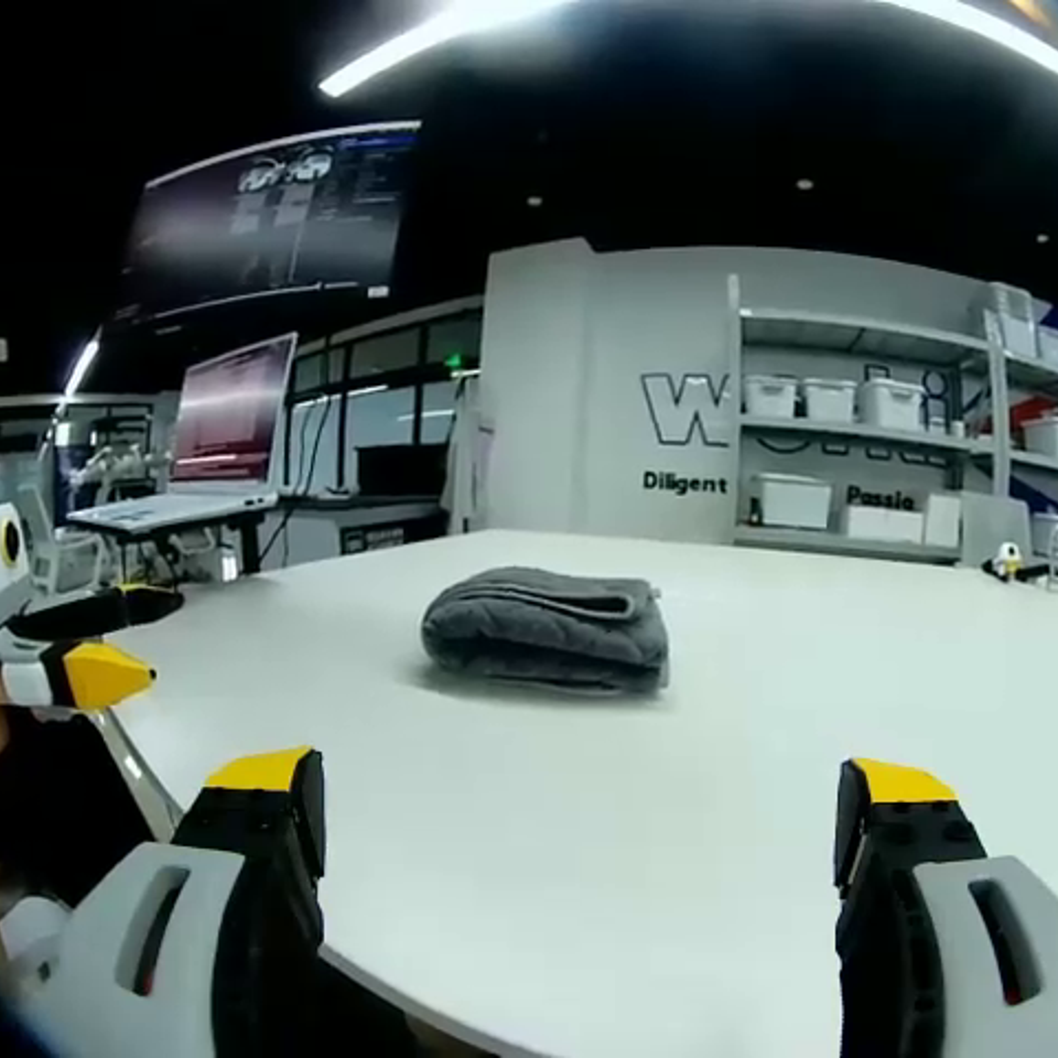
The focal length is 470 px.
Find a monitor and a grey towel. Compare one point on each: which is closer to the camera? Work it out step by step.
Monitor: pixel (232, 395), depth ~ 56.9 cm
Grey towel: pixel (527, 627), depth ~ 31.6 cm
Comparison: 31.6 < 56.9
Closer to the camera: grey towel
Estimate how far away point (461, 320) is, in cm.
358.3
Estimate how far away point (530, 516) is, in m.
2.952
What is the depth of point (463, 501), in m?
2.805
